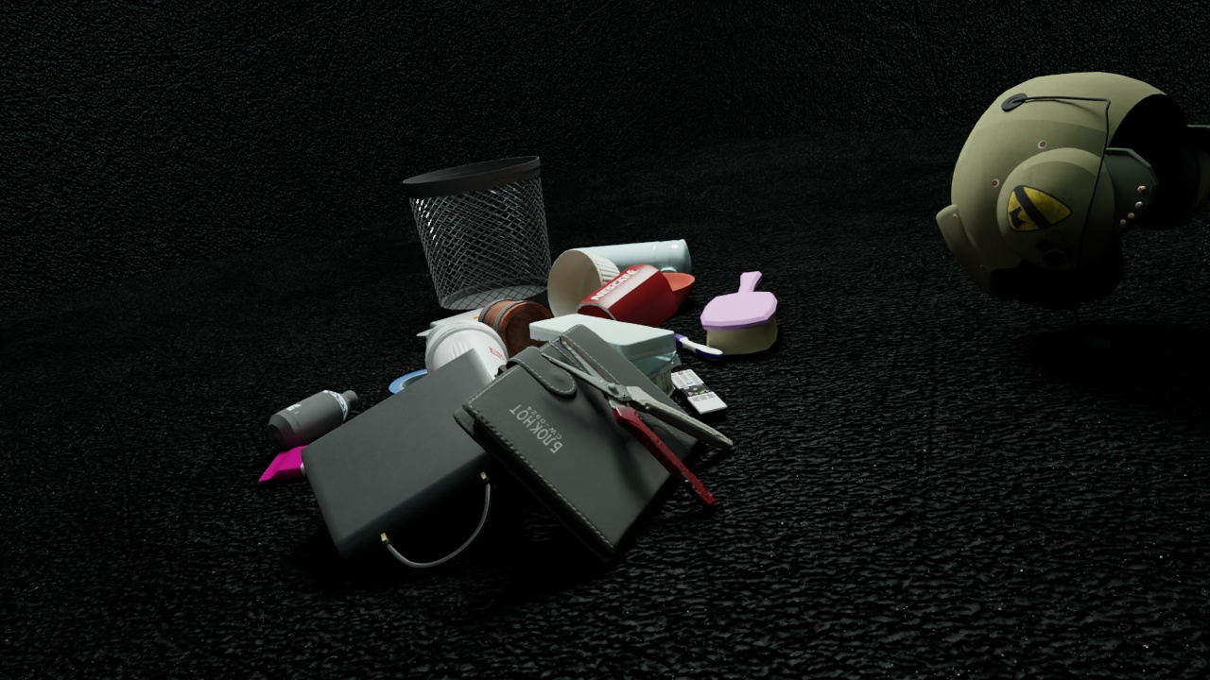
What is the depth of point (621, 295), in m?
1.074
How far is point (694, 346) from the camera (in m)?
1.067
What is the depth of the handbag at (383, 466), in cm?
70.7
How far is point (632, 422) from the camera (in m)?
0.728
